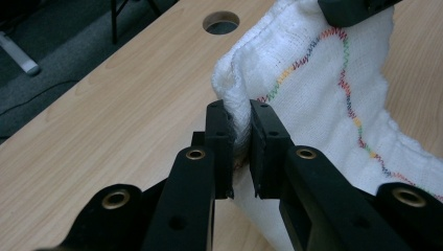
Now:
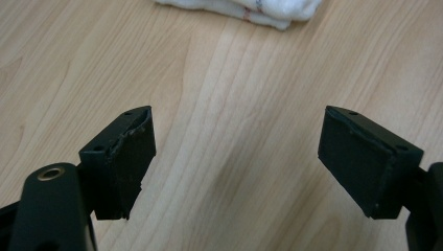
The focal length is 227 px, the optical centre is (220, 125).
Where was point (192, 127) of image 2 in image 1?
out of view
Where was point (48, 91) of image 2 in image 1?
out of view
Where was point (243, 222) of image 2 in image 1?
out of view
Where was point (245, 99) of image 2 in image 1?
out of view
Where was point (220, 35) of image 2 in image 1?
out of view
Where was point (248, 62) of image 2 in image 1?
out of view
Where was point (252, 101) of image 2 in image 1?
out of view
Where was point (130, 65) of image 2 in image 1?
out of view
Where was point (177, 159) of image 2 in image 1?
out of view
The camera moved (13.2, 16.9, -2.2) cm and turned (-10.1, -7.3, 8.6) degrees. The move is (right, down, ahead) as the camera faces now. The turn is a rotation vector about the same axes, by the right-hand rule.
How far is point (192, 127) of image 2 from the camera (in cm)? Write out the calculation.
In image 1: out of view, so can't triangulate
Depth by eye ≈ 14.3 cm
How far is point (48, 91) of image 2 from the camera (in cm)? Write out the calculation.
In image 1: out of view, so can't triangulate
Depth by eye ≈ 18.9 cm
